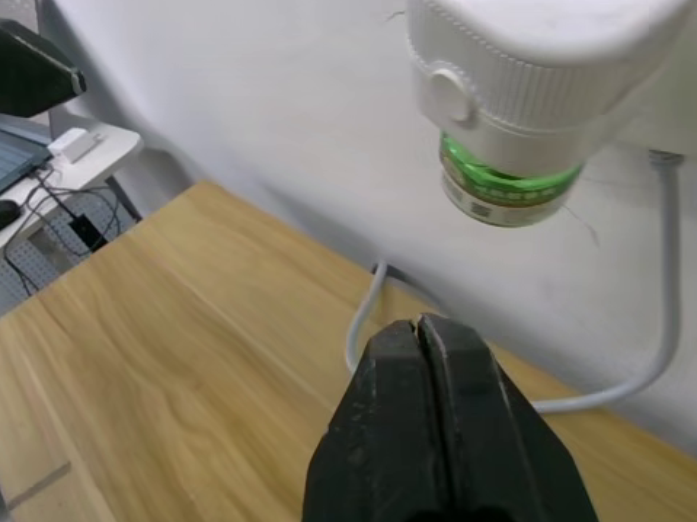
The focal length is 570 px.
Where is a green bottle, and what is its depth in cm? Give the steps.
Position in the image: (496, 198)
Opposite edges: (445, 174), (564, 201)
Size in pixels = sqrt((564 - 445)**2 + (201 - 174)**2) = 122 px
Actual size ~ 3.4 cm
Depth = focal length * actual size / size in pixels = 570 * 3.4 / 122 = 15.9 cm
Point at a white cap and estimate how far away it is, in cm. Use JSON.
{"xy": [542, 29], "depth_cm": 10.2}
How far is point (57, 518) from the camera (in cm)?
34.9
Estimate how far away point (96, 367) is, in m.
0.444
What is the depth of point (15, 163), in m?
0.876
